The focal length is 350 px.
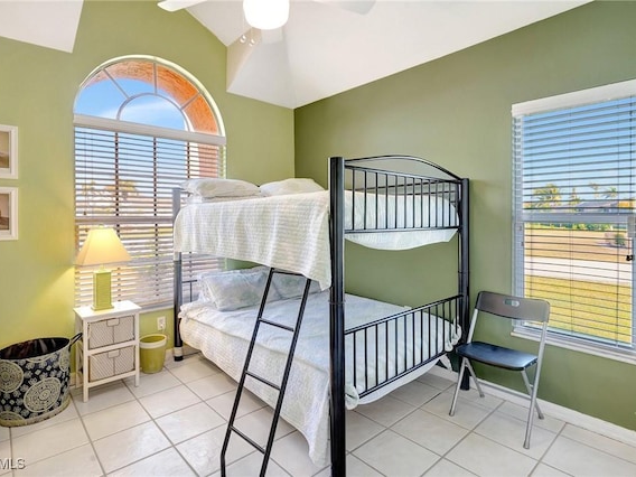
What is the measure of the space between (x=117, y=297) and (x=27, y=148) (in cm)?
134

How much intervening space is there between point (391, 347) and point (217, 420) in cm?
123

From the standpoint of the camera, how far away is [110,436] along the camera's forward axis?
82.7 inches

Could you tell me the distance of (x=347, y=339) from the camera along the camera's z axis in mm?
2401

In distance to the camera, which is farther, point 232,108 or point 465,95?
point 232,108

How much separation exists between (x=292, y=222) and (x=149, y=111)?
2.23 meters

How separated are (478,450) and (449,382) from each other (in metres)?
0.87

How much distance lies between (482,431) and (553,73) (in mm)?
2325

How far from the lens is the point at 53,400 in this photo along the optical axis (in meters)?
2.31

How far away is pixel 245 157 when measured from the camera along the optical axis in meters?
3.77

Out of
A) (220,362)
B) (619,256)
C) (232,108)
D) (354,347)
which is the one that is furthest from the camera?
(232,108)

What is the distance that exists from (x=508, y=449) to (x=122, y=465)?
84.2 inches

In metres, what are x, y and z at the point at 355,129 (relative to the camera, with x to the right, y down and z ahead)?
(0.37, -1.08, 3.53)

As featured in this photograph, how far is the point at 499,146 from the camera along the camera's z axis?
101 inches

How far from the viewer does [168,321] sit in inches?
129

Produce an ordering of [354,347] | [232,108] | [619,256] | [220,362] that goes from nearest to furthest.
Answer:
[354,347], [619,256], [220,362], [232,108]

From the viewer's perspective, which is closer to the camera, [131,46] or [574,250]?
[574,250]

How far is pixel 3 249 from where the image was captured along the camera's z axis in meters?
2.43

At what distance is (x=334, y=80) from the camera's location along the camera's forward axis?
137 inches

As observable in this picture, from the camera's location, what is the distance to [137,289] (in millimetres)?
3121

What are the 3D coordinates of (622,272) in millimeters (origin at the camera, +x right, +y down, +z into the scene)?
(1810, 204, 2176)

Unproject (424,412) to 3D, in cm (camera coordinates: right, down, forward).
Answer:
(73, 119, 244)

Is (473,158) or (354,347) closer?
(354,347)
